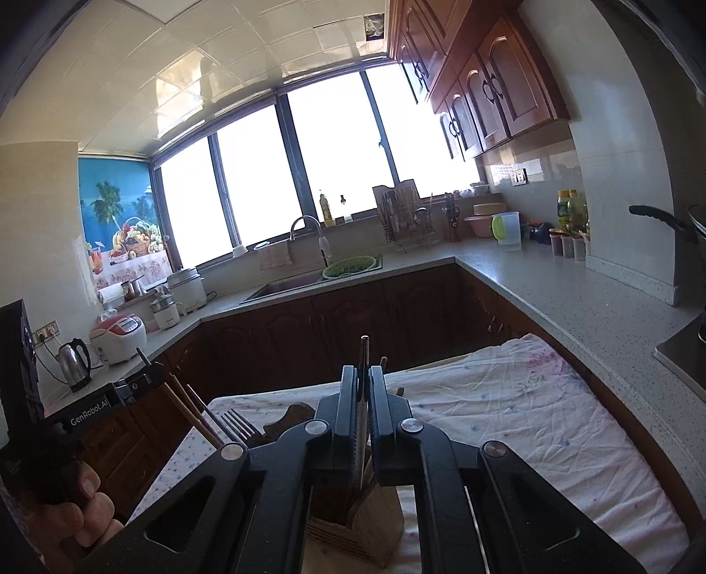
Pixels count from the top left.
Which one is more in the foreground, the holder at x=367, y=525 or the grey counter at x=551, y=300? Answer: The holder
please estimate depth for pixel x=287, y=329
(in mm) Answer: 1348 millimeters
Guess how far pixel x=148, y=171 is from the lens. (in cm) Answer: 168.2 centimeters
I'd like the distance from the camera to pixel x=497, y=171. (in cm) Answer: 146.8 centimeters
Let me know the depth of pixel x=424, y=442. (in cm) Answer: 6.9 centimeters
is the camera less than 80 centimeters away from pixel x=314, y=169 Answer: Nope
